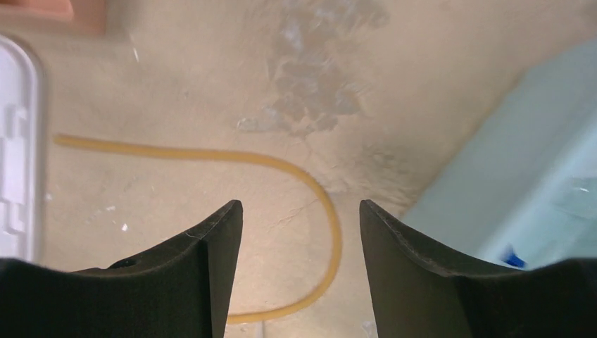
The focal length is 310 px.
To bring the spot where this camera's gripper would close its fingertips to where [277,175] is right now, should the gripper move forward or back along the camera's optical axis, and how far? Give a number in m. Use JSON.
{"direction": "forward", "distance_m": 0.140}

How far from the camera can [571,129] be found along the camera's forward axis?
168 millimetres

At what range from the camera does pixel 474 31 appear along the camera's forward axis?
0.288 m

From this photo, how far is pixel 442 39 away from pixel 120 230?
351 millimetres

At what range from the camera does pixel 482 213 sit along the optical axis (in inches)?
8.06

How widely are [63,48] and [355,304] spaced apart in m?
0.359

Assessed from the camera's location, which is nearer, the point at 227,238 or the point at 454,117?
the point at 227,238

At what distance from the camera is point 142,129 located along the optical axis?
0.273 metres

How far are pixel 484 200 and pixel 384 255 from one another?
0.149 meters

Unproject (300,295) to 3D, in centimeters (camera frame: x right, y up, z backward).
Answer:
(-0.3, -12.2, -30.7)

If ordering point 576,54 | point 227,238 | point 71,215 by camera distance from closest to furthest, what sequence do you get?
1. point 227,238
2. point 576,54
3. point 71,215

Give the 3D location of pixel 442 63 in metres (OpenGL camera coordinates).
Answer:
(0.132, 0.106, -0.290)

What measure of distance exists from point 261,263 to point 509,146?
23.6 centimetres

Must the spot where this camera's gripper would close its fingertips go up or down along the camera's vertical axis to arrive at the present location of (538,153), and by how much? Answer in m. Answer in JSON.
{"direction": "up", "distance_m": 0.028}

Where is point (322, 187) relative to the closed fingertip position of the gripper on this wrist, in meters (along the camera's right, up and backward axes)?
(0.019, 0.002, -0.145)

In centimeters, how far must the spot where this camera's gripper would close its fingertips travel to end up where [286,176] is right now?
14.2

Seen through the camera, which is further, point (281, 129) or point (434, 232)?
point (281, 129)

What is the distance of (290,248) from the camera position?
30.0 centimetres

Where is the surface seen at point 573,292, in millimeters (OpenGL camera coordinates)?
(32, -14, -36)

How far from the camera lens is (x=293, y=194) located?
293 mm

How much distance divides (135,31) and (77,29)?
42 mm

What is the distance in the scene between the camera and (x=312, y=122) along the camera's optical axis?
286 mm

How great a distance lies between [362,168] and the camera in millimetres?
296

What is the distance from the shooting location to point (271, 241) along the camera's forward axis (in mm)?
297

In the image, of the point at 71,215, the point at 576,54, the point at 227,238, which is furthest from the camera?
the point at 71,215

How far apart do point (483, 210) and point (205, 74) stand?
24.7cm
